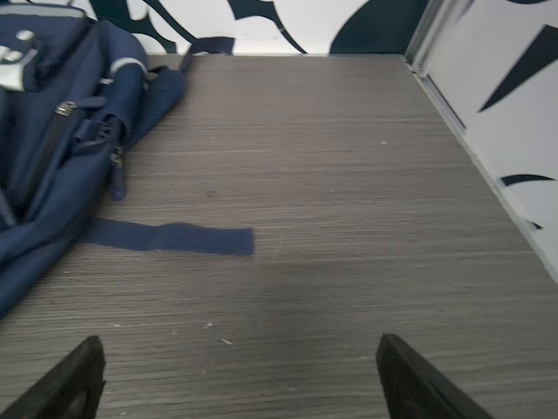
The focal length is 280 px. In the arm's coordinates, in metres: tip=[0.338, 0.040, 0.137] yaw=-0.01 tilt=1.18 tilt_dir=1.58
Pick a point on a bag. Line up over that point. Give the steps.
Bag: pixel (9, 101)
Going straight down, the gripper lands at: (248, 395)
Error right in the picture ≈ -0.203 m
Error up in the picture ≈ 0.190 m
Picture right, in the arm's axes = (cos(yaw), sin(yaw)) = (cos(-0.01), sin(-0.01)) = (1.000, -0.010)
Picture up, in the arm's axes = (-sin(yaw), cos(yaw)) = (0.010, 1.000)
Move = error right × picture right + error up × picture up = -0.203 × (1.000, -0.010) + 0.190 × (0.010, 1.000) = (-0.201, 0.192) m
Target = tip + move = (0.338, 0.040) + (-0.201, 0.192) = (0.137, 0.232) m
Distance to move = √((-0.201)² + 0.192²) = 0.278 m
Already lined up (within 0.02 m)? 0.278 ≥ 0.02, so no
